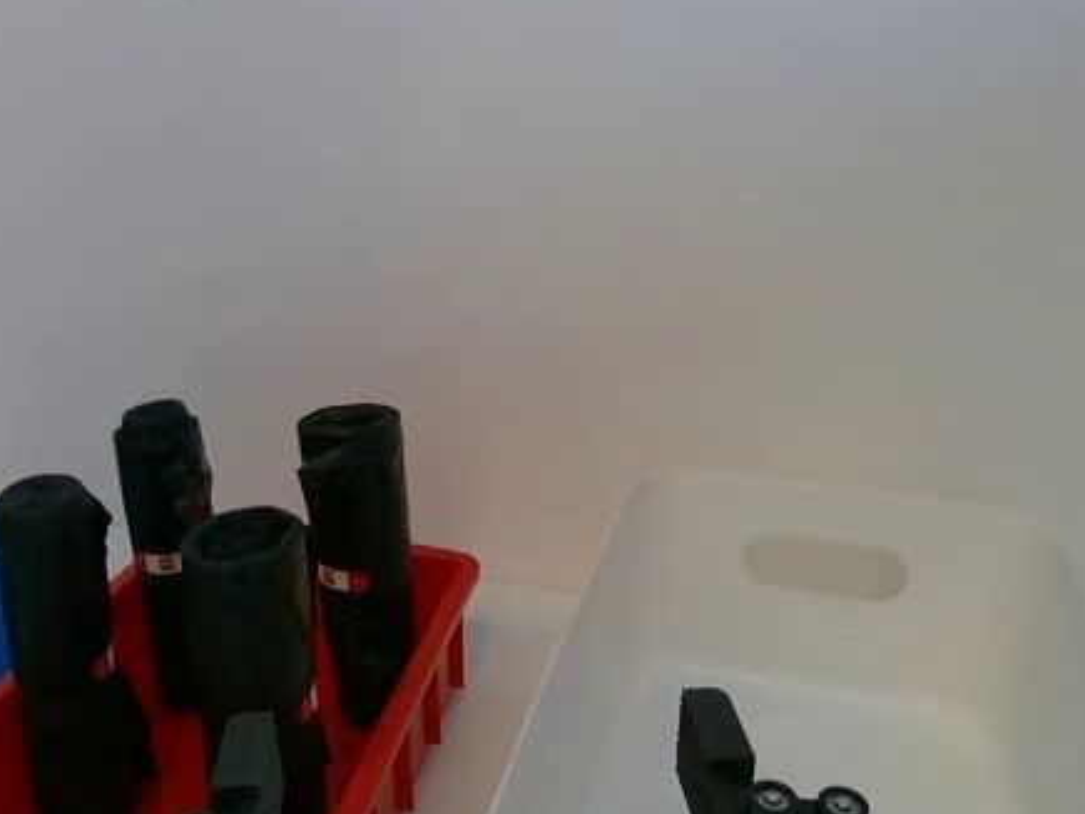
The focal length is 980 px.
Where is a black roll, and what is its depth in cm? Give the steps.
Pixel: (88, 735)
Opposite edges: (14, 667), (110, 651)
Apparent size = sqrt((110 - 14)^2 + (667 - 651)^2) = 97 px
Real size: about 3.6 cm
Distance from the camera = focal length * real size / apparent size = 980 * 3.6 / 97 = 36.4 cm
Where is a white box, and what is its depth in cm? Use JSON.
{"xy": [912, 650], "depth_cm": 48.4}
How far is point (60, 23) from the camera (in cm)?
57.2
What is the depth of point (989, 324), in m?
0.49
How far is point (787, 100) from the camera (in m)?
0.48
